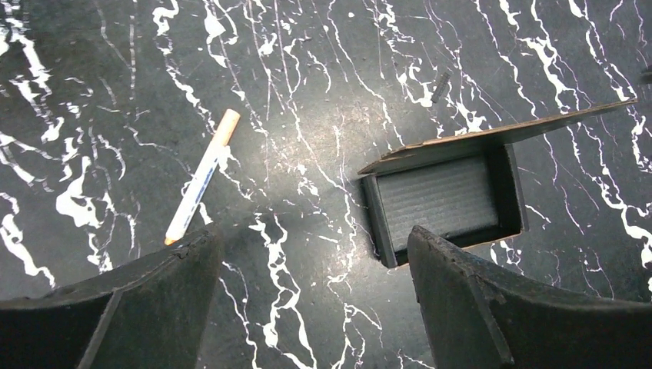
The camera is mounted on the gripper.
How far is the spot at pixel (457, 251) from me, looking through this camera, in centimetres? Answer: 10.3 cm
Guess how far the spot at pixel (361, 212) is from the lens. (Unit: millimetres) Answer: 299 mm
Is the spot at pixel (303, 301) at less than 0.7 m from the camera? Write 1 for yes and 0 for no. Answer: 1
